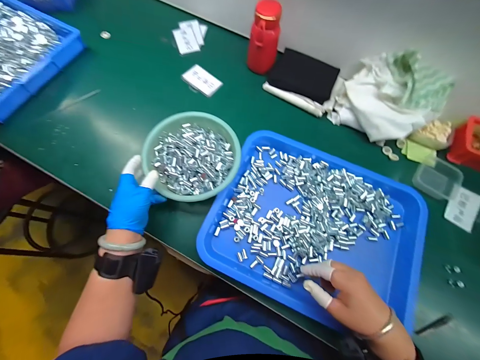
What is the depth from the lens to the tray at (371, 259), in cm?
41.4
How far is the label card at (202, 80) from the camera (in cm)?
54.0
